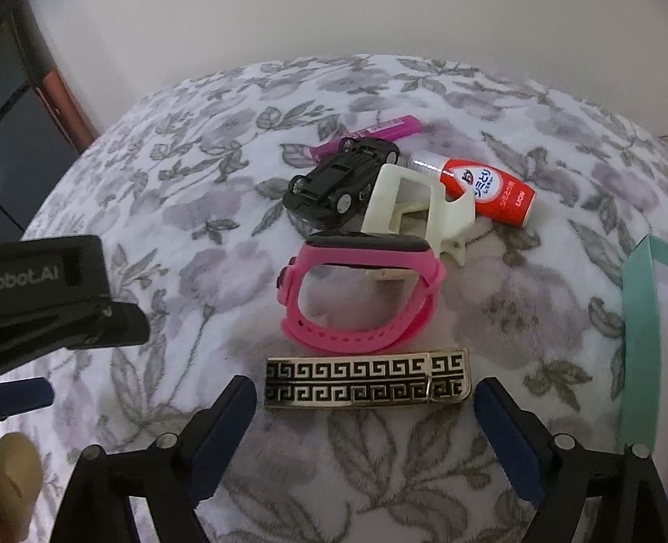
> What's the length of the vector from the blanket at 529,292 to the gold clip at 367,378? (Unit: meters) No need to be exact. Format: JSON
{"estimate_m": 0.09}
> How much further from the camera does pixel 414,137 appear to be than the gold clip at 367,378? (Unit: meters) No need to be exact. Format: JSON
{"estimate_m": 0.09}
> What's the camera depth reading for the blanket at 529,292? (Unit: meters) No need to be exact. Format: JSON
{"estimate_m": 0.12}
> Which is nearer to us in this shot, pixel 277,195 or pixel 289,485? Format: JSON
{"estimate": "pixel 289,485"}
